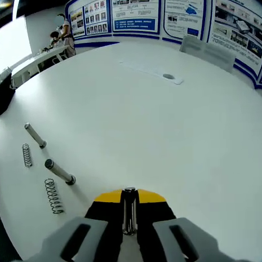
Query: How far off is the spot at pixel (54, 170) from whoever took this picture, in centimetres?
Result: 10.8 centimetres.
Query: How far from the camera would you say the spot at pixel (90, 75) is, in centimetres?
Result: 36.7 centimetres.
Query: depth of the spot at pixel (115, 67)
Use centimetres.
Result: 40.7 centimetres.
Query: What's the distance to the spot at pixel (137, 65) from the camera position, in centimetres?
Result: 42.0 centimetres.
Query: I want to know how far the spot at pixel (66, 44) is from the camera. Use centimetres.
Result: 159.6 centimetres.
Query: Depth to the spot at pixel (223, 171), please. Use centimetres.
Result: 14.9 centimetres.
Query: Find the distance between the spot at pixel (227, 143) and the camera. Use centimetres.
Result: 18.5 centimetres.
